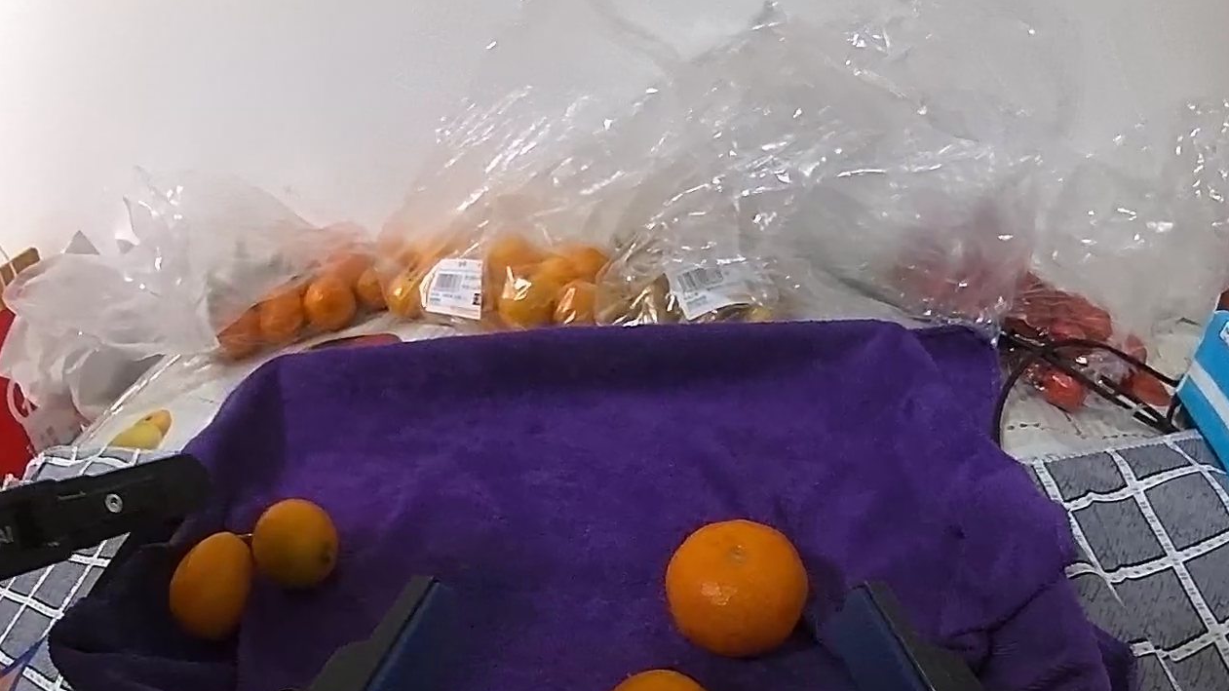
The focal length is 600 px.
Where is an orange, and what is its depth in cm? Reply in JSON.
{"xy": [737, 584], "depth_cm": 15.7}
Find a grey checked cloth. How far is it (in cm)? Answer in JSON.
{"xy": [1143, 518], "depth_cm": 18.4}
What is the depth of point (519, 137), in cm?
33.9
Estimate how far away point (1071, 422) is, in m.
0.247
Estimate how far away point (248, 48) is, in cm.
35.6
